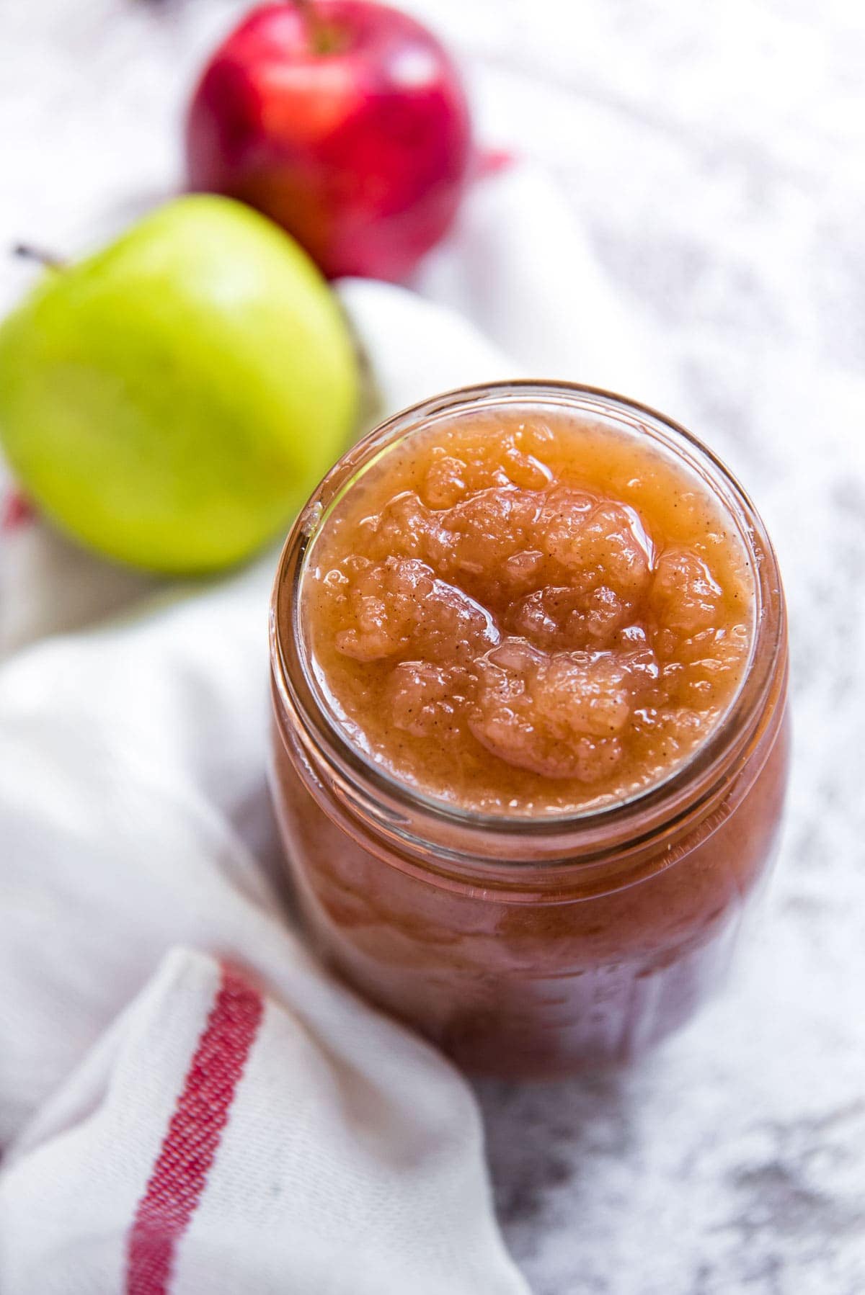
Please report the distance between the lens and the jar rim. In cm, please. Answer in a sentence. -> The depth is 32.0cm.
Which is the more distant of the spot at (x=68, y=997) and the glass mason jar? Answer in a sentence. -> It would be the spot at (x=68, y=997).
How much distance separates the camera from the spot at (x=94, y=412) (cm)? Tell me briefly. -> Estimated at 43.6cm.
